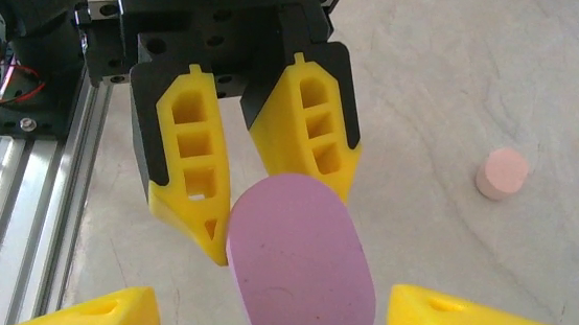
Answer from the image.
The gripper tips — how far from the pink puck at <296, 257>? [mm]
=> 28
